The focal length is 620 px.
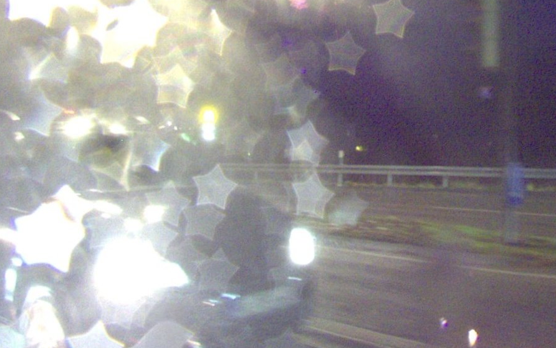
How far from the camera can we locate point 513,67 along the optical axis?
7858mm

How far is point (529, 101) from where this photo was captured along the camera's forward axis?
2305cm

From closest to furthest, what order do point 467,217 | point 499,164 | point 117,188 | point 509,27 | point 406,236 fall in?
1. point 117,188
2. point 509,27
3. point 406,236
4. point 467,217
5. point 499,164

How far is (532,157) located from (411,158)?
5332mm

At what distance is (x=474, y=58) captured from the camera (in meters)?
8.15

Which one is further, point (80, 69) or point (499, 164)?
point (80, 69)

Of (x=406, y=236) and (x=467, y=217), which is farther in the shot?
(x=467, y=217)

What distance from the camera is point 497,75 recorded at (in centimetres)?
801

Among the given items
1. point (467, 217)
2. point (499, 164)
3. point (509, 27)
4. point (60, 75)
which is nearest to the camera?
point (509, 27)

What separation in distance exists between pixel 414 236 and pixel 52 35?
29.7m

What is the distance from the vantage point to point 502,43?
8.00 metres

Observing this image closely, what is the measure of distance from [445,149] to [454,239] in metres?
16.3

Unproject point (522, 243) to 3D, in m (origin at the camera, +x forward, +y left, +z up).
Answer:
(7.96, -3.22, -0.89)

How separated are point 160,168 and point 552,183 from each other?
18.9 metres

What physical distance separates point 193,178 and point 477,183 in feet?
56.3

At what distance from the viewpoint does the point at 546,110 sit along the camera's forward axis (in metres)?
22.9

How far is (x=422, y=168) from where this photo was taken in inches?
961

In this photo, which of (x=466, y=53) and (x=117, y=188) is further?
(x=466, y=53)

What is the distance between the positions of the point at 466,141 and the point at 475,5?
728 inches

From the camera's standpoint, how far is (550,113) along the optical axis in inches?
887

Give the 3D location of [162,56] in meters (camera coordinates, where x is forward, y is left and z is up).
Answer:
(13.64, 2.45, 2.48)

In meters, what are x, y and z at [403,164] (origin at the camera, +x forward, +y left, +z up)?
(25.53, -5.29, 0.40)

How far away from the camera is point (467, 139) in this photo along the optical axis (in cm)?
2612
